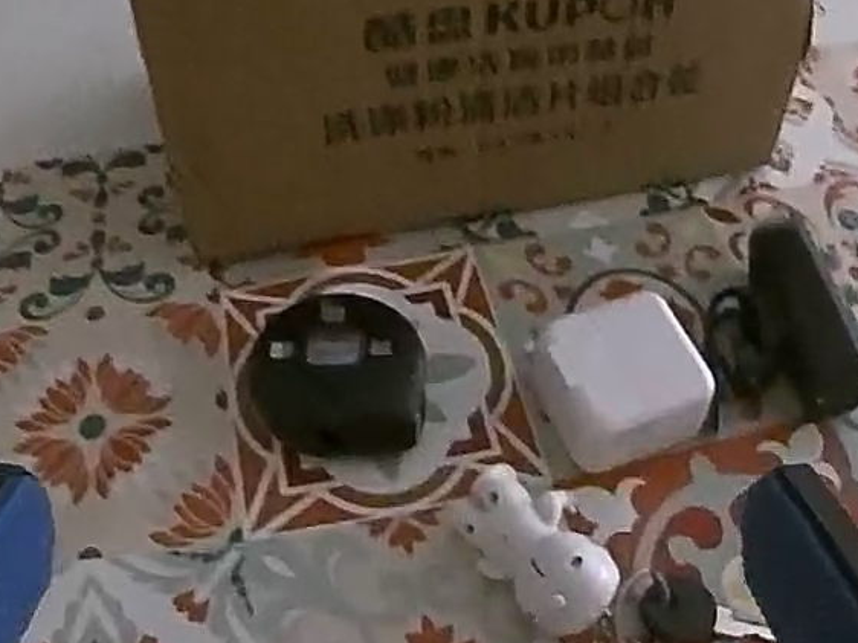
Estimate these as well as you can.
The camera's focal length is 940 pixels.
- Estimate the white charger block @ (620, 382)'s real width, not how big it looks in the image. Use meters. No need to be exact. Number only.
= 0.05
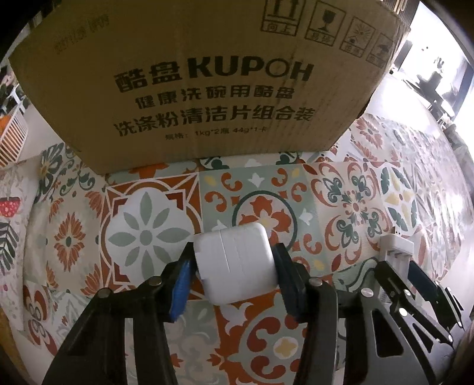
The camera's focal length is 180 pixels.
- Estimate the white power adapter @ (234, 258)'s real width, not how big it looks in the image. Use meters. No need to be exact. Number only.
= 0.04
